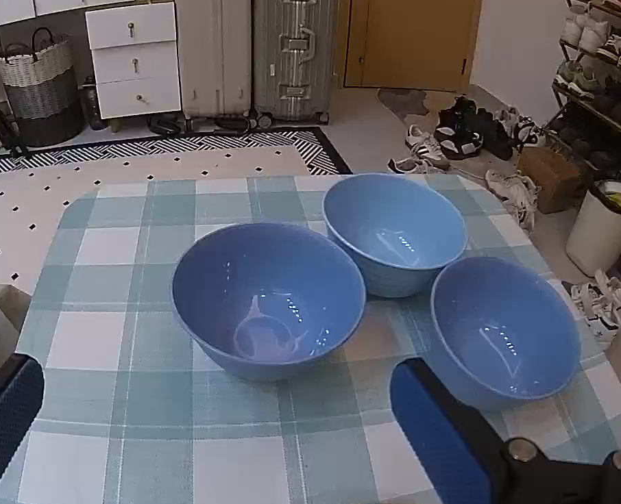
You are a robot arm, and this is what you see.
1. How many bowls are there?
There are three bowls.
2. Camera-wise, the checked tablecloth at [125, 465] or the surface at [546, 221], which is closer?
The checked tablecloth at [125, 465]
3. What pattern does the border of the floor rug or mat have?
Black and white geometric lines
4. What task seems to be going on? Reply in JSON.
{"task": "handling or stacking bowls on a table"}
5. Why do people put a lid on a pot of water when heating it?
A lid traps heat and steam, so the water boils sooner.
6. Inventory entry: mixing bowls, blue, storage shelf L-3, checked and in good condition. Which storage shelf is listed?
Shelf L-3
